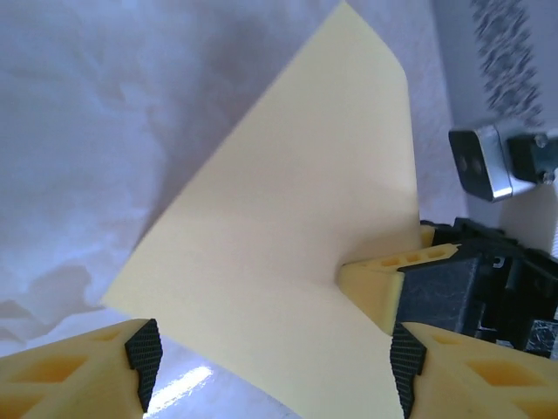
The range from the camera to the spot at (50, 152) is 16.1 cm.
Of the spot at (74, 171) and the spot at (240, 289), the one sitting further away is the spot at (240, 289).
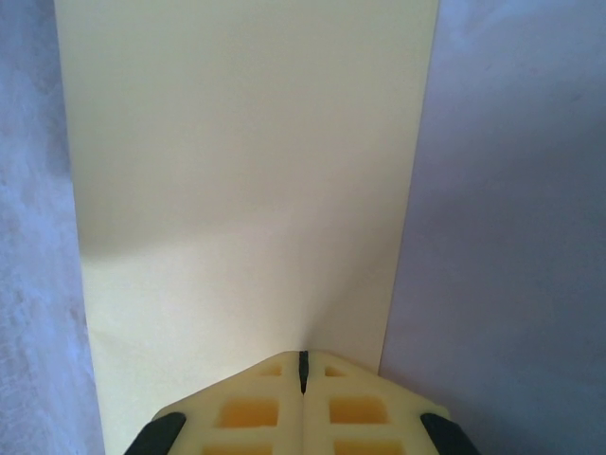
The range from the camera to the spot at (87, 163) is 15.7 cm.
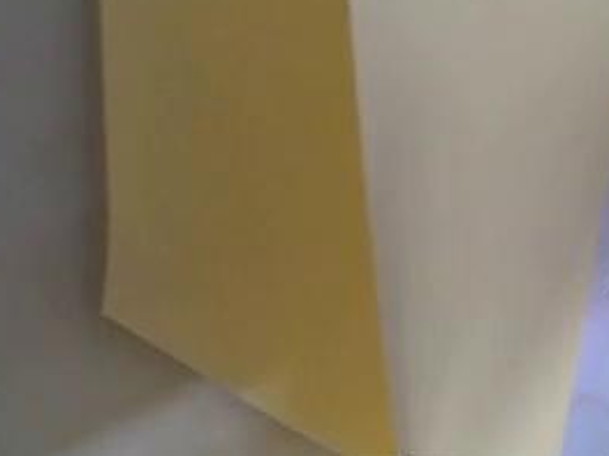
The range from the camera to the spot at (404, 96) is 10.8 cm.
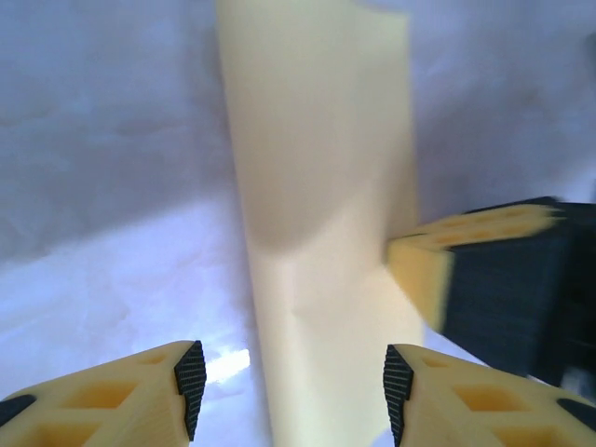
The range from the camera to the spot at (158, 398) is 6.5 cm.
